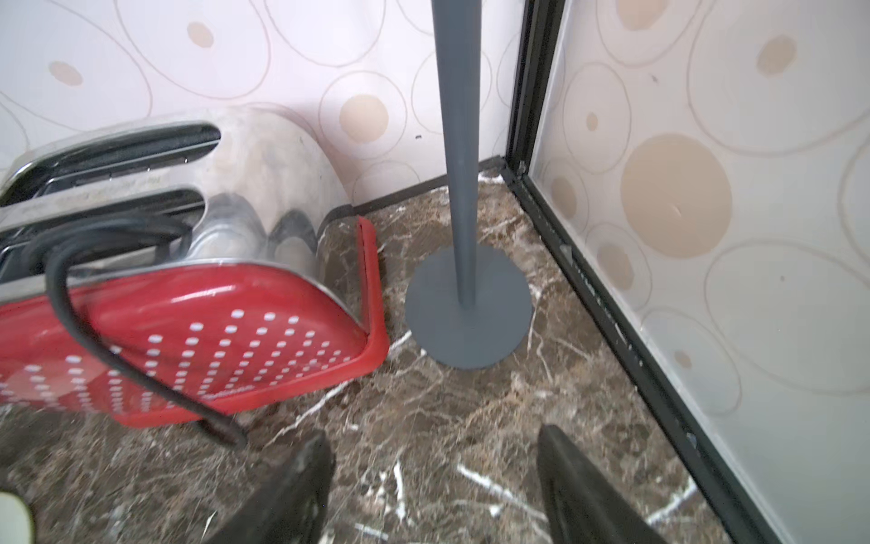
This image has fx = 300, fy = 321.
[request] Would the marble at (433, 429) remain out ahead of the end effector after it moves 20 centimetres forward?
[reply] no
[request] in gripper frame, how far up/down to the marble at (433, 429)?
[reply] down by 16.5 centimetres
